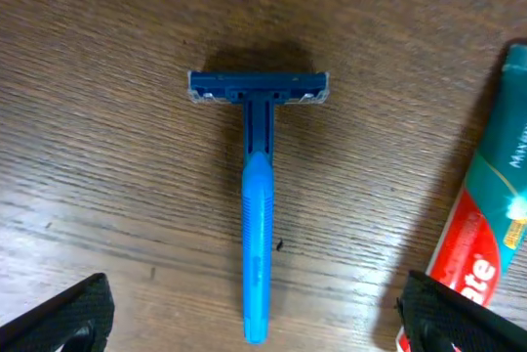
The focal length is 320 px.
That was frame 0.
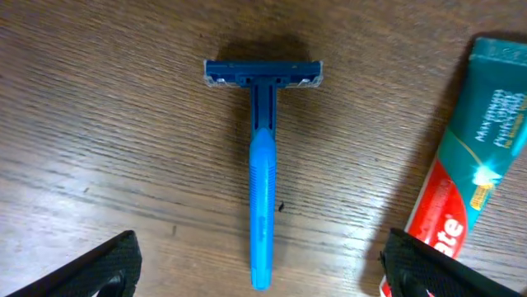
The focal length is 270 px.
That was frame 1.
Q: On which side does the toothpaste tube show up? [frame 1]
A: right
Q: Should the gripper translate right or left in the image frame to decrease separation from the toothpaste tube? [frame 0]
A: right
